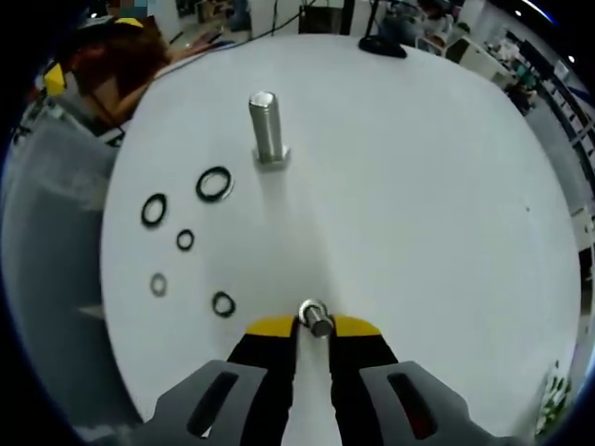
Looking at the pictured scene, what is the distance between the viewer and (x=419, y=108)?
0.684 ft

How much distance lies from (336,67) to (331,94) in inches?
3.35

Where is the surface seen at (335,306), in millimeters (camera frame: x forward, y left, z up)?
(131, -26, -58)

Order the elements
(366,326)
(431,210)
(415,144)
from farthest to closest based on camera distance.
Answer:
(415,144)
(431,210)
(366,326)

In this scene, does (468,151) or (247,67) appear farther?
(247,67)

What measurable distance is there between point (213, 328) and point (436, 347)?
18.0 cm

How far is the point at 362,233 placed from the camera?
149mm

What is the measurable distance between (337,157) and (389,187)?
54 millimetres

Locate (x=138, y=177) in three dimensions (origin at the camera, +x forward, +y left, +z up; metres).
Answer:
(0.171, 0.179, 0.052)

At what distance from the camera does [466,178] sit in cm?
17.1

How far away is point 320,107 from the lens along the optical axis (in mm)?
197

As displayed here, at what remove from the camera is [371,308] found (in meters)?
0.13

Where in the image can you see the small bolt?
[315, 316]

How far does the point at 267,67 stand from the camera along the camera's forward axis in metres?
0.23

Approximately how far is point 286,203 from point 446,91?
0.38 metres

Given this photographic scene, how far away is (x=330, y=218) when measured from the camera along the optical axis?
15.3 centimetres

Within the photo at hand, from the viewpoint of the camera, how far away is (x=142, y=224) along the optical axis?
0.15 meters

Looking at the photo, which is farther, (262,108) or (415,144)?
(415,144)
